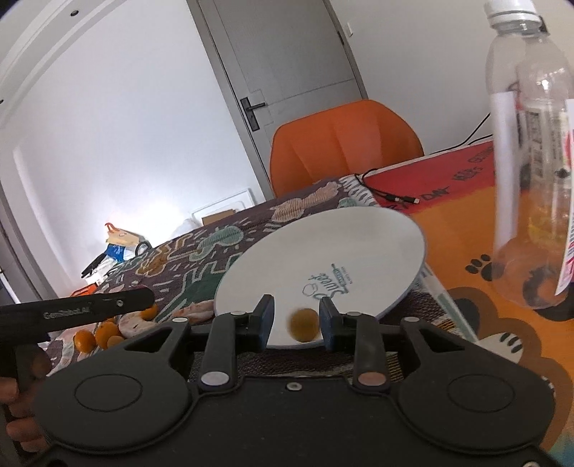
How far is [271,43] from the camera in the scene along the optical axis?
140.8 cm

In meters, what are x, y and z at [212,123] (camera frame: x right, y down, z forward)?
(-0.545, -0.753, 1.611)

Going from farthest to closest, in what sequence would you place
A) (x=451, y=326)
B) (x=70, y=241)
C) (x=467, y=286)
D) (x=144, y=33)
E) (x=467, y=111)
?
1. (x=70, y=241)
2. (x=144, y=33)
3. (x=467, y=111)
4. (x=467, y=286)
5. (x=451, y=326)

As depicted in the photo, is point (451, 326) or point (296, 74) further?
point (296, 74)

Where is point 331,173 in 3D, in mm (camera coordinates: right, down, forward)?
(116, -200, 820)

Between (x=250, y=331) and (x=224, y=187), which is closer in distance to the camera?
(x=250, y=331)

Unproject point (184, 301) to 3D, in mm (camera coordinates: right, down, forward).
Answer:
(-153, 89, 344)

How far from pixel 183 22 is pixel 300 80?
0.964 meters

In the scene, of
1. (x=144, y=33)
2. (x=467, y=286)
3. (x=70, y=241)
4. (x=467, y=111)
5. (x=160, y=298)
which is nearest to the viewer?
(x=467, y=286)

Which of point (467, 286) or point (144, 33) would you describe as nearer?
point (467, 286)

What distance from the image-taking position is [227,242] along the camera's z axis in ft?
1.562

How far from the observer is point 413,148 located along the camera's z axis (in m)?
0.716

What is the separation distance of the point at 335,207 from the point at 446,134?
82.9cm

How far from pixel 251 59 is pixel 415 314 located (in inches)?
70.45

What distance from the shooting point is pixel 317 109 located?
1.612 m

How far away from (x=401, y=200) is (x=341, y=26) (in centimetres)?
164.2

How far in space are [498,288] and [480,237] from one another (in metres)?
0.095

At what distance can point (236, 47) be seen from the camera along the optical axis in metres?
1.403

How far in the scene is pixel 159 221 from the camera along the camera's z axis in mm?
1864

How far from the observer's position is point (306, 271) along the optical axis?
29.9 cm

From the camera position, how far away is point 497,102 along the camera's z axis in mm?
119

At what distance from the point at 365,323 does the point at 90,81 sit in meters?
2.396

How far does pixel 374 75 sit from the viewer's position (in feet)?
4.319
